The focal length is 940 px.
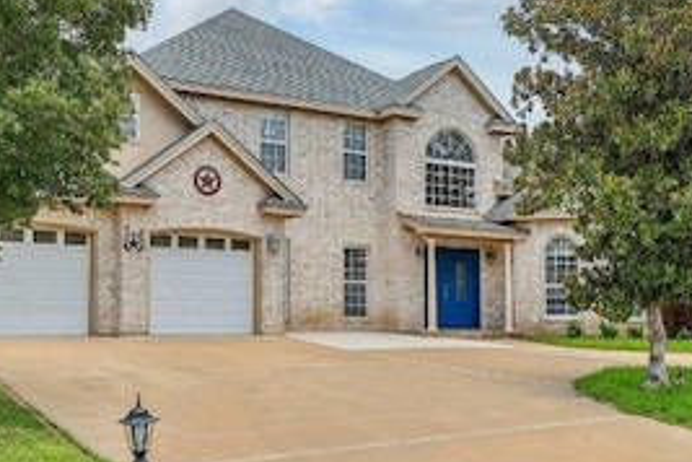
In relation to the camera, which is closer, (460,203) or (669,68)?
(669,68)

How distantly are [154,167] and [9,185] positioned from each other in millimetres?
10157

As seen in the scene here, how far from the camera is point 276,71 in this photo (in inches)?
955

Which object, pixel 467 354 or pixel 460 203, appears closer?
pixel 467 354

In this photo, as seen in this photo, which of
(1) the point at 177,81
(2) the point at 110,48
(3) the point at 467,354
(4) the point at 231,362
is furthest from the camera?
(1) the point at 177,81

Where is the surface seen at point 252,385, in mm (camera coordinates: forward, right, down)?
(12742, -1280, 2098)

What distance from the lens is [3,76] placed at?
10068 mm

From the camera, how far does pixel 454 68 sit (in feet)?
82.0

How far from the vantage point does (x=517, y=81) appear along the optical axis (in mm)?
14096

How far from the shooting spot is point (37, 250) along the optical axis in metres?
19.4

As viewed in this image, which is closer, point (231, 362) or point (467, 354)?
point (231, 362)

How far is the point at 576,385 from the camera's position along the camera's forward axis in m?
13.6

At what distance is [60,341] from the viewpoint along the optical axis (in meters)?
17.9

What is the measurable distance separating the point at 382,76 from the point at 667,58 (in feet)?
47.3

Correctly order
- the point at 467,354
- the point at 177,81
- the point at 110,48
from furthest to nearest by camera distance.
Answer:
the point at 177,81 → the point at 467,354 → the point at 110,48

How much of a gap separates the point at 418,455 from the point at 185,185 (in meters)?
12.9

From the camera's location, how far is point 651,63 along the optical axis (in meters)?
12.7

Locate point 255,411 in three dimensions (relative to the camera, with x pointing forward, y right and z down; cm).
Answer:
(1087, -106, 209)

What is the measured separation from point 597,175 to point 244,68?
13.1 meters

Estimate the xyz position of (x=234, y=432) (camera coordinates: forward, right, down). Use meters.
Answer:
(9.71, -1.16, 2.08)

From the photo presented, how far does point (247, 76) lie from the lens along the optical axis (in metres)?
23.4

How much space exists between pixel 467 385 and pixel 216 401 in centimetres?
392

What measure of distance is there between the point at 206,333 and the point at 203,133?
4491 mm
